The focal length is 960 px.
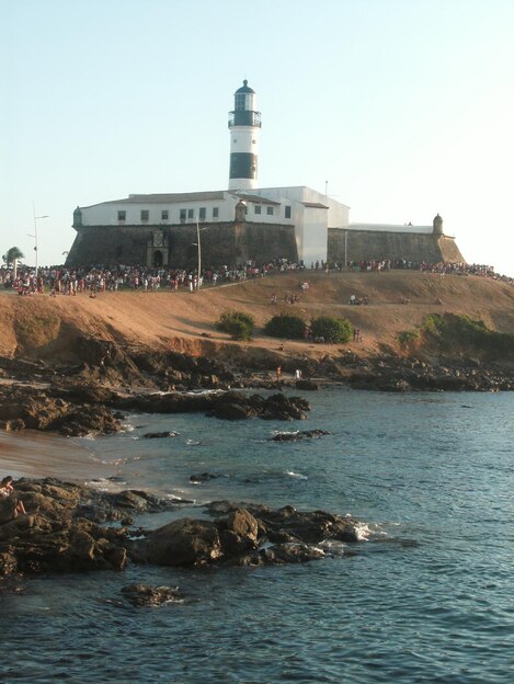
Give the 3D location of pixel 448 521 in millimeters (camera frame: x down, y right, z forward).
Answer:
(4550, 4870, 24466)

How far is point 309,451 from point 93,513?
13703mm

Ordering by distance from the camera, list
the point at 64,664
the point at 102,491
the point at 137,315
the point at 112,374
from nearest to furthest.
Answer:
the point at 64,664
the point at 102,491
the point at 112,374
the point at 137,315

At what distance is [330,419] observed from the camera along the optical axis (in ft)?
144

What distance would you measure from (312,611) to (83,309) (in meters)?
40.4

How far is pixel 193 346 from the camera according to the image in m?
58.8

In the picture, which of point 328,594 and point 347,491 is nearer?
point 328,594

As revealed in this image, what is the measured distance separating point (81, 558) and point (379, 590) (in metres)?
5.82

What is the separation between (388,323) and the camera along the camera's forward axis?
72.1m

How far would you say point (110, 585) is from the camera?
17.9 m

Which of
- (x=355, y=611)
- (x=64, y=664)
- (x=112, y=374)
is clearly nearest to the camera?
(x=64, y=664)

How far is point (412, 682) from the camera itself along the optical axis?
48.0 feet

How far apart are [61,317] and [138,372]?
5.84 metres

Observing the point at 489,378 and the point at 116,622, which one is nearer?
the point at 116,622

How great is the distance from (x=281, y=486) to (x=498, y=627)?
11420mm

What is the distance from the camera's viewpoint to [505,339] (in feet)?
242

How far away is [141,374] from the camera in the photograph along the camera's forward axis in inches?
2044

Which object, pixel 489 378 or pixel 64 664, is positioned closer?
pixel 64 664

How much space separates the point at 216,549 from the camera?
19875mm

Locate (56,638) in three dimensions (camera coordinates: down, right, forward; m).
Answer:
(4.74, -3.21, 15.41)

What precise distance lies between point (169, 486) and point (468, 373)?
42.8 metres

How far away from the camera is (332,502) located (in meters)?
25.8

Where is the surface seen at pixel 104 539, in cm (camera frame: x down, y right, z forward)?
(404, -311, 1966)
